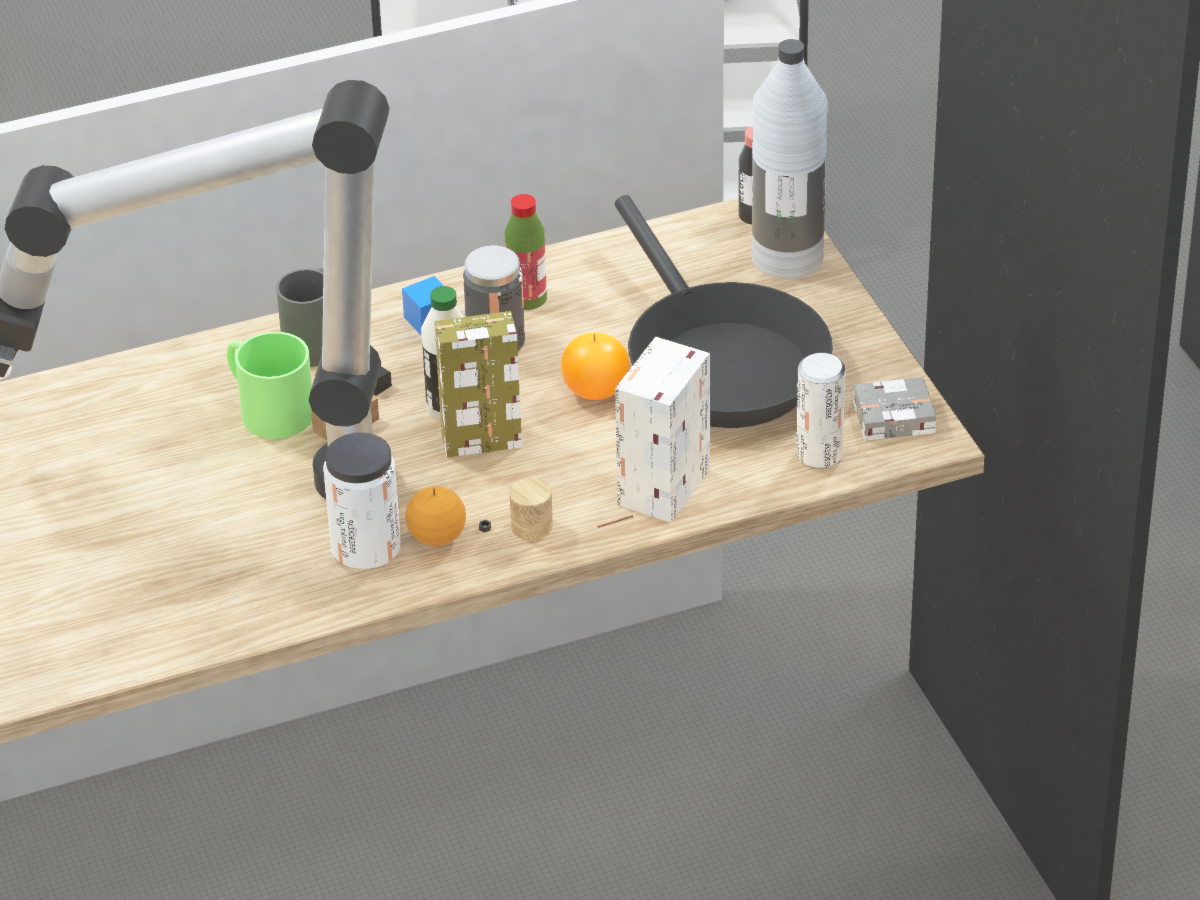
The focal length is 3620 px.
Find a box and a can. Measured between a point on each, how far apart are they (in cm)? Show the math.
Box: pixel (894, 409), depth ≈ 417.8 cm
Can: pixel (820, 410), depth ≈ 408.1 cm
Offset in the image plane ≈ 9.1 cm
Depth offset = 417.8 − 408.1 = 9.7 cm
Distance = √(offset in the image plane² + depth offset²) = √(9.1² + 9.7²) = 13.3 cm
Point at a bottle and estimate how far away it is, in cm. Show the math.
Pixel: (789, 168)
Edges: (753, 157), (825, 159)
Size in the image = √((825 − 753)² + (159 − 157)²) = 72 px
Real size ≈ 8.6 cm
Distance = focal length × real size ÷ size in the image = 3620 × 8.6 ÷ 72 = 432.4 cm
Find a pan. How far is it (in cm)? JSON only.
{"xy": [734, 334], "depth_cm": 432.4}
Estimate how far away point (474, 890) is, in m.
4.92
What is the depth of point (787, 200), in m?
4.33
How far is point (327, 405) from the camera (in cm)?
402.2
